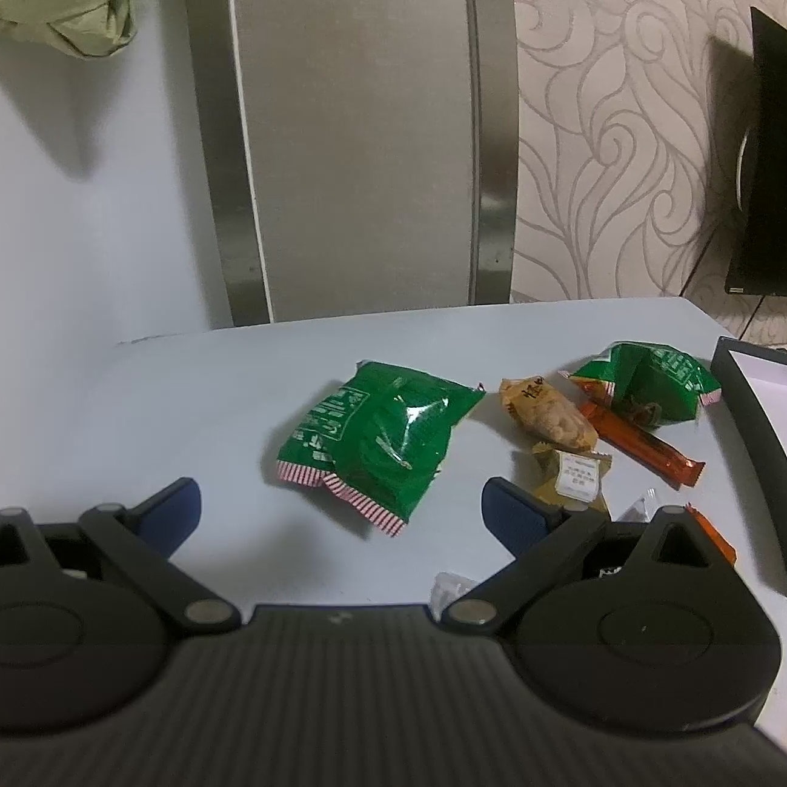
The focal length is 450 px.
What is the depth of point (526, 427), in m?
0.325
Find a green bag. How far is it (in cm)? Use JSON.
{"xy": [377, 443], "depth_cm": 27.5}
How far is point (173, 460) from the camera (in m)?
0.334
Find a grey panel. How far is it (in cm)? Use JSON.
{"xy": [358, 163], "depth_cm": 49.7}
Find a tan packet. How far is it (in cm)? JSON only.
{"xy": [546, 415], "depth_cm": 30.2}
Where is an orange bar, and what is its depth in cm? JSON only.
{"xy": [637, 444], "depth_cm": 29.4}
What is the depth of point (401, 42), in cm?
41.3
